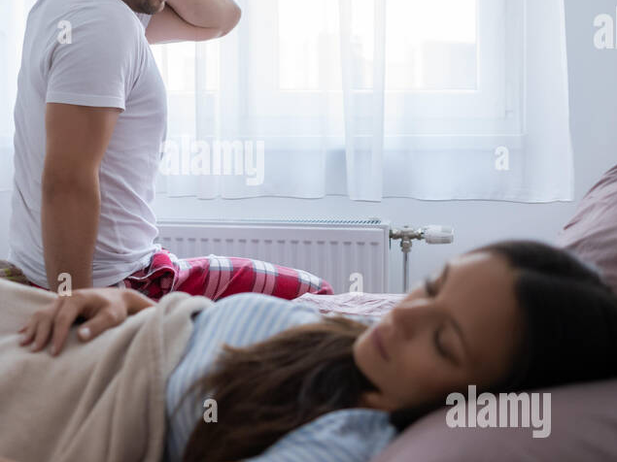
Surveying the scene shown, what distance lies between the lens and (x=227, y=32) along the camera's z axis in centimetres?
231

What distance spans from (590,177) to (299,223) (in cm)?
84

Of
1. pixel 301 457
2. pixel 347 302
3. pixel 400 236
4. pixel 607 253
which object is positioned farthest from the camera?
pixel 400 236

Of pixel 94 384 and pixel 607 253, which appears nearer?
pixel 94 384

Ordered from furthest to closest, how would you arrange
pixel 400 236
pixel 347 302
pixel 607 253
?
pixel 400 236 → pixel 347 302 → pixel 607 253

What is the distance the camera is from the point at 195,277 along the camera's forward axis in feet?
5.90

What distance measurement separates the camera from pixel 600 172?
101 inches

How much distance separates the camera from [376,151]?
2.49m

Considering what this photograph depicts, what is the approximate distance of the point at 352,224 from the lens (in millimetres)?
2502

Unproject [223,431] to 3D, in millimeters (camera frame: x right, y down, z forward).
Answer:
(-82, 192, 834)

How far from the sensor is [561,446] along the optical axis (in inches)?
28.6

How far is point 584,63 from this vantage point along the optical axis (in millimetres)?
2560

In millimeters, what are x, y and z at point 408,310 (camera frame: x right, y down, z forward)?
(94, 75, 845)

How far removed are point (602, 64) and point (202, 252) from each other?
1.27 metres

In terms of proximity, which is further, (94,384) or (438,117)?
(438,117)

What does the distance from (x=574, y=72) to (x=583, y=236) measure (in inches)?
59.2

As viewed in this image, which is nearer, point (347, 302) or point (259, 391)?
point (259, 391)

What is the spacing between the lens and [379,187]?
251 centimetres

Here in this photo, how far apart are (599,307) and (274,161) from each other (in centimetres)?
182

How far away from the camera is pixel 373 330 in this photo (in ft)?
2.87

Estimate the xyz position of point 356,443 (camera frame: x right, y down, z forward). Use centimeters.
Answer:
(4, 19, 81)

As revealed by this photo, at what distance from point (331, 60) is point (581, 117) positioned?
28.7 inches

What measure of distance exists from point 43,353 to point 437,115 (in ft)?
5.93
